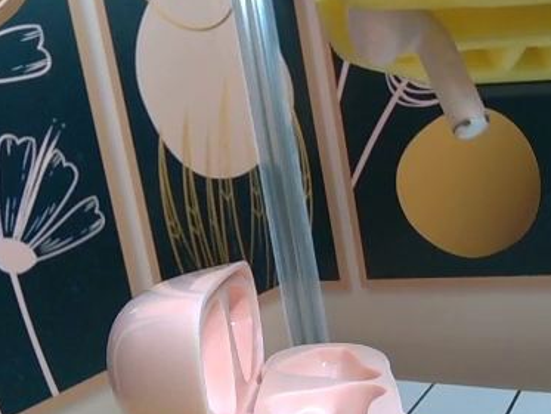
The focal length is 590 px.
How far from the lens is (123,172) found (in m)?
0.632

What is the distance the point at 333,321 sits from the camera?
2.736 feet

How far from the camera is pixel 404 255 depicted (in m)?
0.754

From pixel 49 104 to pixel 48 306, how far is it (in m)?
0.189

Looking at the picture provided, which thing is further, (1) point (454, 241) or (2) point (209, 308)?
(1) point (454, 241)

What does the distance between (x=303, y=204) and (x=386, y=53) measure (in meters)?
0.724

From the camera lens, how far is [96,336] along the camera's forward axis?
0.586 meters

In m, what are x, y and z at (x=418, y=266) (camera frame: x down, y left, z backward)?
(0.078, -0.186, -0.743)

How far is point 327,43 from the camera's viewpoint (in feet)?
2.524

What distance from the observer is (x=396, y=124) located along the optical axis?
2.409 ft

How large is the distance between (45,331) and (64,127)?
0.193 metres

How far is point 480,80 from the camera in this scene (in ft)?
0.396

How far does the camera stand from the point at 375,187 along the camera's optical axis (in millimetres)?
764

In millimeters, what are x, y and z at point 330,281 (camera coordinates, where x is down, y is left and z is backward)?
(107, -79, -828)

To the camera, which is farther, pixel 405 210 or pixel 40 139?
pixel 405 210

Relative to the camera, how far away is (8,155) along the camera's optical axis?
1.755 feet

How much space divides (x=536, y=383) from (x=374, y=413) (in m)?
0.693

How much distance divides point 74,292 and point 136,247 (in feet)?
0.284

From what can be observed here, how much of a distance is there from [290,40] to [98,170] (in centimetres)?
33.3

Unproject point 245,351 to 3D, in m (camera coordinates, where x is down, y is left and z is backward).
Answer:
(0.021, 0.004, -0.083)

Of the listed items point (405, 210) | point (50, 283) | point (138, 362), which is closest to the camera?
point (138, 362)

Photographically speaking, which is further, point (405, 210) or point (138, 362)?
point (405, 210)

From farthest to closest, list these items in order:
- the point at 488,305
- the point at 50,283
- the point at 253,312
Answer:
the point at 488,305, the point at 50,283, the point at 253,312
